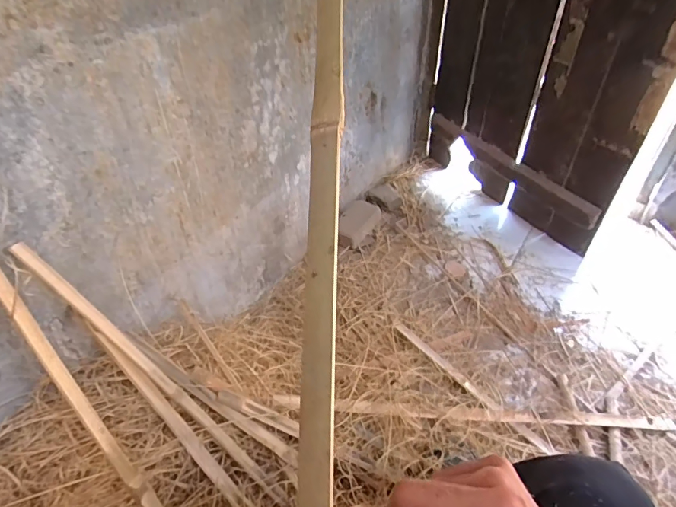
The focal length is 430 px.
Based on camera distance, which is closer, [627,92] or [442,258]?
[627,92]

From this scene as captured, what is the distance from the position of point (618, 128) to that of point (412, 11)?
0.740m

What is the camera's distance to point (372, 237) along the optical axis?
58.12 inches

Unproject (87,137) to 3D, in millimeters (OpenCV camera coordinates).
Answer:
(-412, -191, 702)

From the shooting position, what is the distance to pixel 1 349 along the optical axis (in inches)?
27.84

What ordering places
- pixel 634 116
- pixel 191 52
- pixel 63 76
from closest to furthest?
pixel 63 76, pixel 191 52, pixel 634 116

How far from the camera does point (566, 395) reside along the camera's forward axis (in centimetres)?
100.0

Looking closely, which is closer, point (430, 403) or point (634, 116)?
point (430, 403)

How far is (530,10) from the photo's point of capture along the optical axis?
4.033ft

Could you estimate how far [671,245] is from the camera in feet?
4.504

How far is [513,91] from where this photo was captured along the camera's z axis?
1.382 m

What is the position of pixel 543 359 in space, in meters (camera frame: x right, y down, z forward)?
(0.529, 0.273, 1.098)

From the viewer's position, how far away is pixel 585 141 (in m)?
1.221

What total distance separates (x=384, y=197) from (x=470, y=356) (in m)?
0.692

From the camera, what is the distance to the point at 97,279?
81.5 centimetres

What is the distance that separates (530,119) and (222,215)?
1.009 metres

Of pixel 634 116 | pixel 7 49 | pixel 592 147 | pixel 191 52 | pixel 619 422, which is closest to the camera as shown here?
pixel 7 49

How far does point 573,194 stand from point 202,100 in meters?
1.101

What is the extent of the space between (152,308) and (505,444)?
0.831 m

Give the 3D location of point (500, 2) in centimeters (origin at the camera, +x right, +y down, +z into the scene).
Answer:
(49.7, -76.7, 130.5)

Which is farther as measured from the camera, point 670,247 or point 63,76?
point 670,247

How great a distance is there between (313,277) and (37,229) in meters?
0.636

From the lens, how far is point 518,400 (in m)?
1.023
